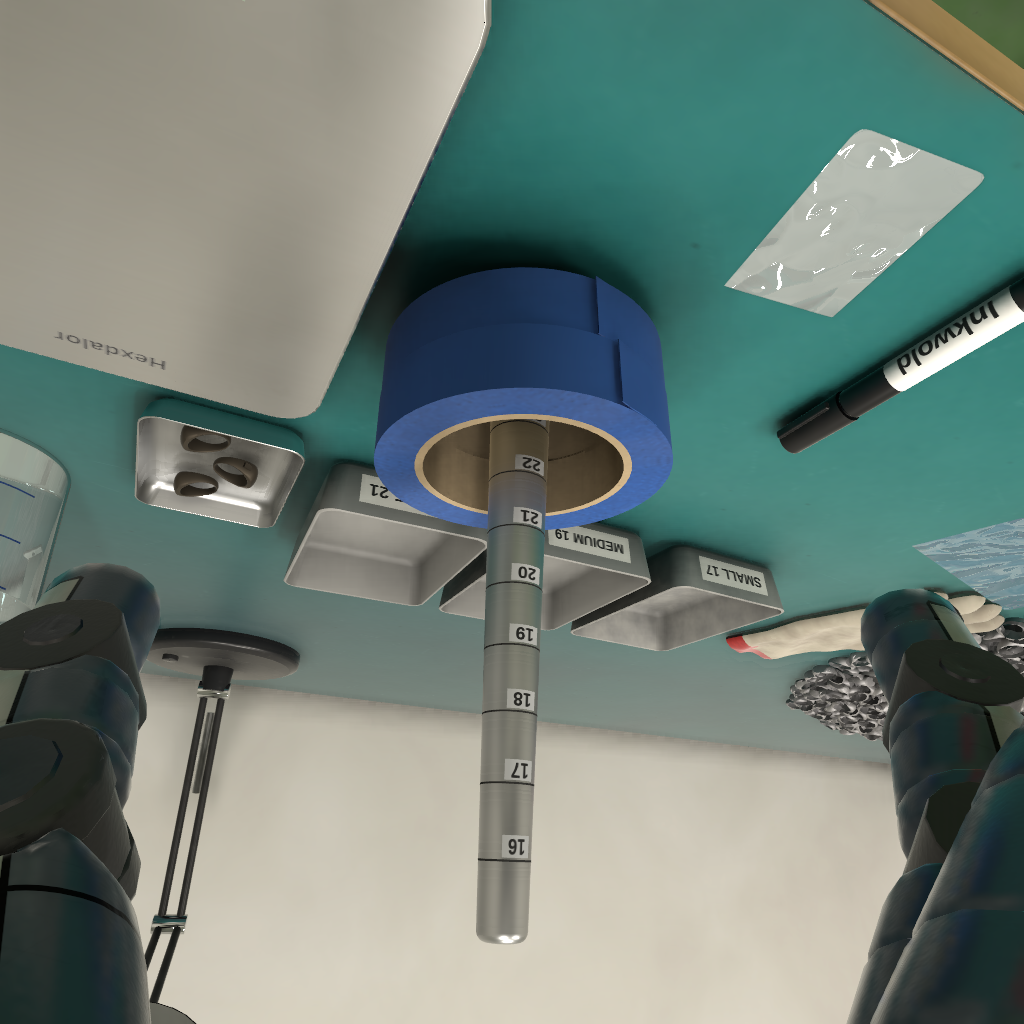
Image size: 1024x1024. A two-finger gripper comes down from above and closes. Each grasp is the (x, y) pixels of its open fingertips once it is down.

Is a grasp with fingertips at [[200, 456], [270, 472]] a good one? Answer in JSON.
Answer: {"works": true}

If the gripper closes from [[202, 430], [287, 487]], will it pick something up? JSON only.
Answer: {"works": false, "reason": "blocked"}

